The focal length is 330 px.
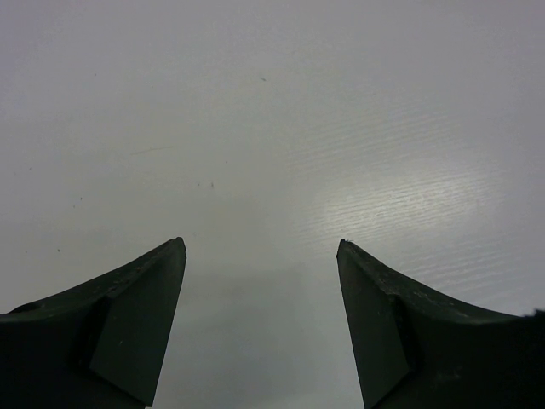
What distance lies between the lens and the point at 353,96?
25.9 centimetres

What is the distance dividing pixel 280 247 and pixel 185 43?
181mm

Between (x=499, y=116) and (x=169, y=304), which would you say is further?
(x=499, y=116)

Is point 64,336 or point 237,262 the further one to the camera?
point 237,262

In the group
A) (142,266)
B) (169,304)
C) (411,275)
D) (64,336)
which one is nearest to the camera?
(64,336)

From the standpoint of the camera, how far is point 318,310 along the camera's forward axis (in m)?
0.234

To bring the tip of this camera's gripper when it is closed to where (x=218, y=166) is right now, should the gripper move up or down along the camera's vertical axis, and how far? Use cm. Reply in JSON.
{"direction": "up", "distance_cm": 4.7}

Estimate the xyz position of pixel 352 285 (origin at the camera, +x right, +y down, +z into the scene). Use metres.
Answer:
(0.028, 0.030, 0.122)

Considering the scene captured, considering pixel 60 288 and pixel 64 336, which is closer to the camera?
pixel 64 336

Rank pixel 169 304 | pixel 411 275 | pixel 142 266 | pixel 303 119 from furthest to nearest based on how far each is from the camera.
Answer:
1. pixel 303 119
2. pixel 411 275
3. pixel 169 304
4. pixel 142 266

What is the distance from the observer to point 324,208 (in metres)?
0.245

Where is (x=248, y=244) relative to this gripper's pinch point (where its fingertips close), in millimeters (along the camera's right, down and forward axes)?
(-13, 10, 93)

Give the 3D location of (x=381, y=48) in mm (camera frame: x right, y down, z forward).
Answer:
(85, -125, 265)

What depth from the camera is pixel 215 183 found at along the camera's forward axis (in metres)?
0.250

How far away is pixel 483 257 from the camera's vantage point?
0.776ft

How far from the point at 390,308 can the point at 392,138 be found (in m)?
0.197

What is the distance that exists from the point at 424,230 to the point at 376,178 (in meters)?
0.051

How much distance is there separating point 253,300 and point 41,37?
274 millimetres

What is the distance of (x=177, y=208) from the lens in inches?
9.74

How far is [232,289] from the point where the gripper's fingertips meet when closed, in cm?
10.1

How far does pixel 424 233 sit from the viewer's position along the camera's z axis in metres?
0.240

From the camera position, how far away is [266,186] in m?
0.249

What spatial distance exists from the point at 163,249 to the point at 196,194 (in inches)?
4.88

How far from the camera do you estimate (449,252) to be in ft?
0.780

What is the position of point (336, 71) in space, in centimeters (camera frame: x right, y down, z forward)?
(4.8, -10.6, 26.2)

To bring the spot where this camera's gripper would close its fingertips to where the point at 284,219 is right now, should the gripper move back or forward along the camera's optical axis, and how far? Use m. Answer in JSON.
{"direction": "forward", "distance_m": 0.095}

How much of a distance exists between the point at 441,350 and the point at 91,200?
25.7 cm
